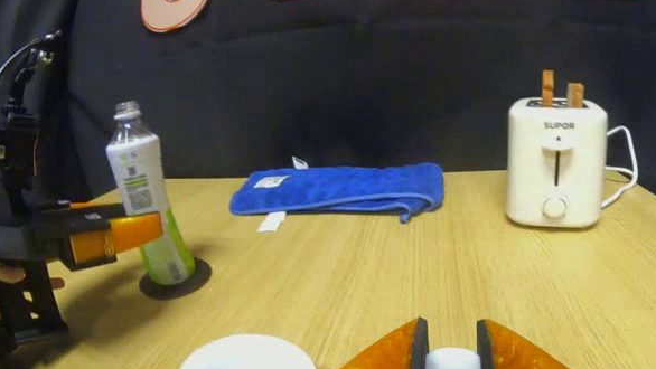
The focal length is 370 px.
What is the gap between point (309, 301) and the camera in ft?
1.132

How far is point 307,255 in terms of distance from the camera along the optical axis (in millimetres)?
443

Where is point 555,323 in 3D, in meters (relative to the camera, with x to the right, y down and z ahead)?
(0.178, 0.139, 0.234)

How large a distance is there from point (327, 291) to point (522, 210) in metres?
0.273

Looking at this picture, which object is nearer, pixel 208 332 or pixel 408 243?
pixel 208 332

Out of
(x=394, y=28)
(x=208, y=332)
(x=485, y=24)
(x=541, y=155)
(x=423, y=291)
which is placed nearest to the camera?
(x=208, y=332)

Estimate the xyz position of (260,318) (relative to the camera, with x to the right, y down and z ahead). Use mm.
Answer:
(-74, 143, 323)

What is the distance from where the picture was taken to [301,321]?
313mm

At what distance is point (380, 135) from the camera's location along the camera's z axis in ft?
2.222

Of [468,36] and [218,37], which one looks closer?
[468,36]

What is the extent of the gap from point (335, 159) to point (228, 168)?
0.861ft

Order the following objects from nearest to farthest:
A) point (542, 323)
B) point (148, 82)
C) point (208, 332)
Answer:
point (542, 323) < point (208, 332) < point (148, 82)

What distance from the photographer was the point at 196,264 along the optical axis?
0.434 meters

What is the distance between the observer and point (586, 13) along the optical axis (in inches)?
17.17

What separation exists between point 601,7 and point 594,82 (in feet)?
0.544

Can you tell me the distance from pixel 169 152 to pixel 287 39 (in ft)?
1.428

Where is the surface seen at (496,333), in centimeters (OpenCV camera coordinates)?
(6.2, 7.0, 12.1)

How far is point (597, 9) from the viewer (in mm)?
422

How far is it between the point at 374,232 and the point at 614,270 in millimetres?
311

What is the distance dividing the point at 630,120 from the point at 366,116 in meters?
0.515

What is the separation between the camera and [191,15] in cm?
68.0

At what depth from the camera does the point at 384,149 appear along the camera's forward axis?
0.688m

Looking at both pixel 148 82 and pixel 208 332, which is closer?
pixel 208 332
